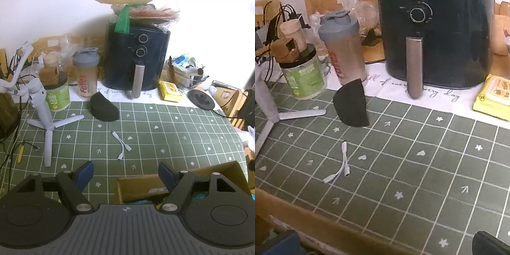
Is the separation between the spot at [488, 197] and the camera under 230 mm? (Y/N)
N
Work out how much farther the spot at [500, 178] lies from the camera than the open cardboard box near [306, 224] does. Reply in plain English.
In this image, the spot at [500, 178] is behind the open cardboard box near [306, 224] by roughly 166 mm.
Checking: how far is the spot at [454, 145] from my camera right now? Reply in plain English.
The spot at [454, 145] has a depth from the camera of 482 mm.
